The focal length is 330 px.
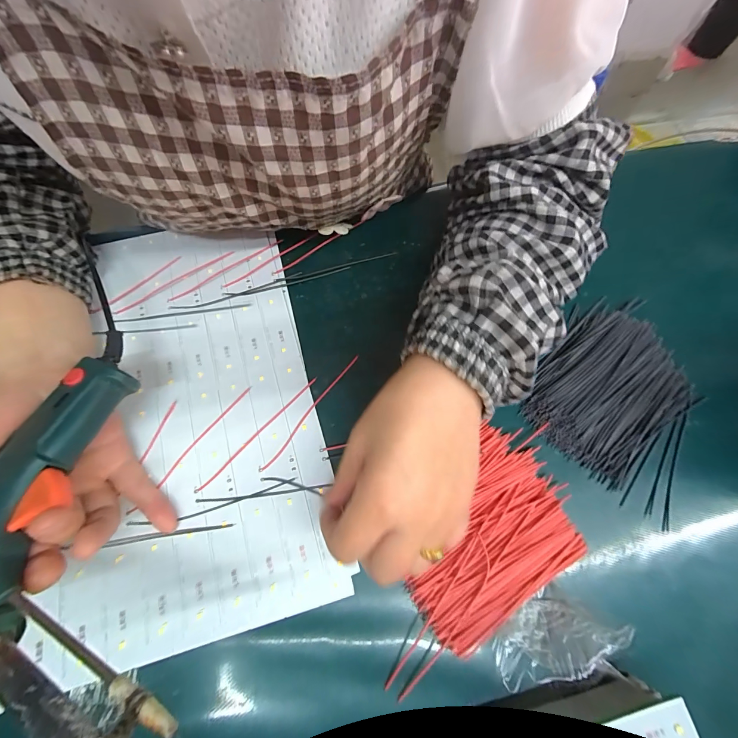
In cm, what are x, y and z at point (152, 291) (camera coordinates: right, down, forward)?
(-19.0, -6.8, 29.4)

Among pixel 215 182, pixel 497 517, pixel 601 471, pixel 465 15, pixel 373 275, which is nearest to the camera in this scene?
pixel 465 15

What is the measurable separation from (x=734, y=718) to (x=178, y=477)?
388 mm

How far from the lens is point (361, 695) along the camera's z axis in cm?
20.3

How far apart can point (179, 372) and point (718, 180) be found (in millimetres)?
651

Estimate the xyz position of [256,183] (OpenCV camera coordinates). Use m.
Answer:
(-0.071, -0.116, 0.209)

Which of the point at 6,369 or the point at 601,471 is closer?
the point at 6,369

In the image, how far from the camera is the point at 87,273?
0.274 metres

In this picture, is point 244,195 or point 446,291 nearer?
point 446,291

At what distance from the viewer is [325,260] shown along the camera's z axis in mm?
312

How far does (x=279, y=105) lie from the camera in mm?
165

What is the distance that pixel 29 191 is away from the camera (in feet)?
0.833

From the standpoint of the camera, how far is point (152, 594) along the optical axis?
216mm

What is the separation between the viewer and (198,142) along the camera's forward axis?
18.7 cm

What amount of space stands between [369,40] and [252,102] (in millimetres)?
62

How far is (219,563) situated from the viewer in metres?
0.224

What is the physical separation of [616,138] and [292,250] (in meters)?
0.254

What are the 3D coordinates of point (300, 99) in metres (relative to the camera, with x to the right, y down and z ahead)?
(-0.033, -0.131, 0.162)

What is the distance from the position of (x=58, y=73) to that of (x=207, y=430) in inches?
8.21

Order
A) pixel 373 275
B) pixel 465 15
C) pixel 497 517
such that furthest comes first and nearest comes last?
pixel 373 275 → pixel 497 517 → pixel 465 15

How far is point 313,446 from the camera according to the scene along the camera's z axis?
0.253 meters

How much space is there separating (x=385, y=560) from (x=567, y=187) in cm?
26.0

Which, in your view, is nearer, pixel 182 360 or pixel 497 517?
pixel 497 517
